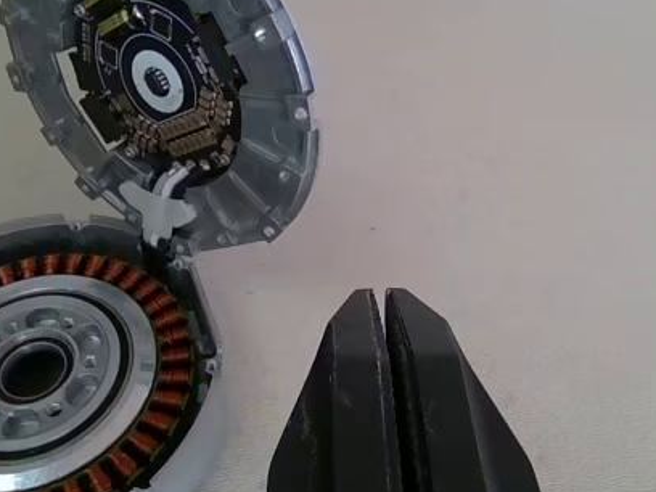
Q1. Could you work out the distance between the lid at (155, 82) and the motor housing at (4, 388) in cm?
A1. roughly 8.1 cm

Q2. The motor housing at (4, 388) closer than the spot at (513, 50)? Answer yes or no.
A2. yes

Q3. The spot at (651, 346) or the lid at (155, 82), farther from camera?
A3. the spot at (651, 346)

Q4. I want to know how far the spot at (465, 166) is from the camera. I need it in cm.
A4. roughly 24.4 cm

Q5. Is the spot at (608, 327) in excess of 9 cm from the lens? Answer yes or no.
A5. yes

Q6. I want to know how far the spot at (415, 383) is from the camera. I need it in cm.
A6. roughly 7.5 cm

